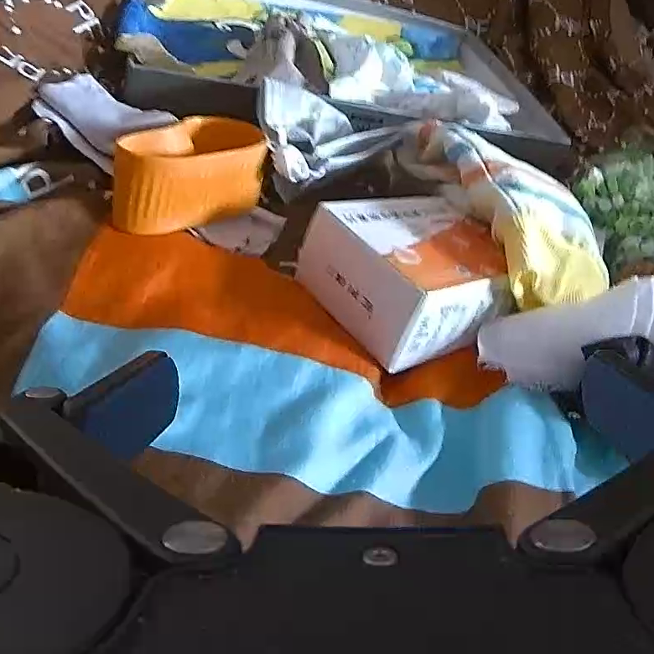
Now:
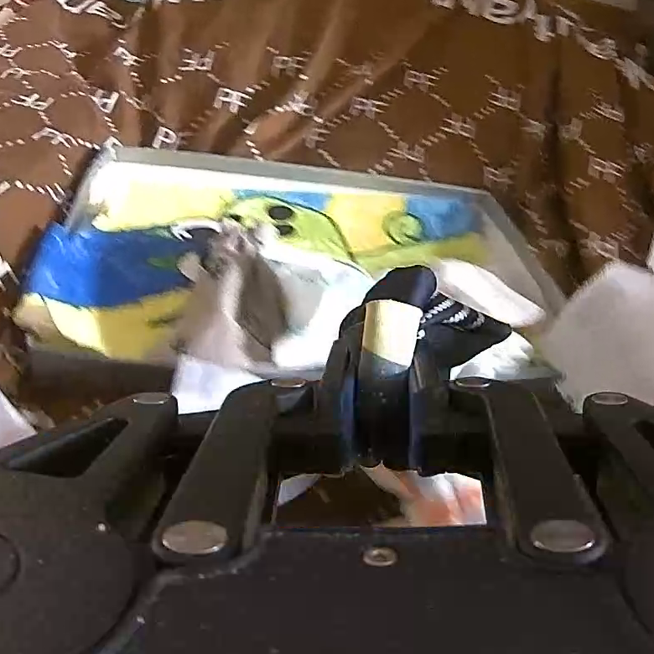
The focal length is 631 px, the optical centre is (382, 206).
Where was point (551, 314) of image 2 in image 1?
[526, 110]
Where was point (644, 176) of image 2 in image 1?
[596, 44]
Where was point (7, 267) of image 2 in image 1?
[96, 21]
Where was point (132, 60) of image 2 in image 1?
out of view
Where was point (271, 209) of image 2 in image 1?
hidden
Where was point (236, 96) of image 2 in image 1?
out of view
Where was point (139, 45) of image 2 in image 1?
out of view
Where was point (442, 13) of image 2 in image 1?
out of view
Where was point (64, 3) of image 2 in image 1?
out of view
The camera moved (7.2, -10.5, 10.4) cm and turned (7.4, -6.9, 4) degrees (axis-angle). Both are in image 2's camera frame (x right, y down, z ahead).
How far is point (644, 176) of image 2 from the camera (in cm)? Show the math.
Same point in image 1: (596, 44)
Lens distortion: too large to triangulate
Estimated depth ≈ 66.8 cm
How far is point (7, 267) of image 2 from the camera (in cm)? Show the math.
Same point in image 1: (96, 21)
Lens distortion: too large to triangulate
Estimated depth ≈ 34.2 cm
